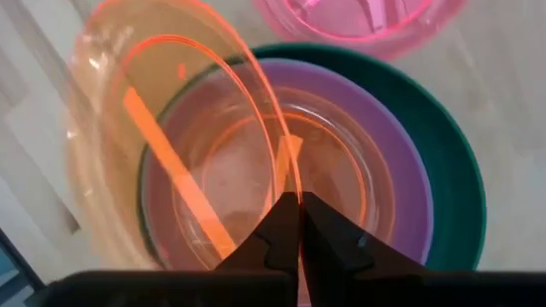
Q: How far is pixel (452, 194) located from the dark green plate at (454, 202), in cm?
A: Roughly 0.5 cm
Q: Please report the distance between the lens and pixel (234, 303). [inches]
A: Roughly 1.4 in
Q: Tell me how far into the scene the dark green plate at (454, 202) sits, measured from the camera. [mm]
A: Roughly 202 mm
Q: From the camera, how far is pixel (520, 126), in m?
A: Roughly 0.227 m
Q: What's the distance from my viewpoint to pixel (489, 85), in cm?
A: Roughly 22.2 cm
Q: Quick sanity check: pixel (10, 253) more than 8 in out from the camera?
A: Yes
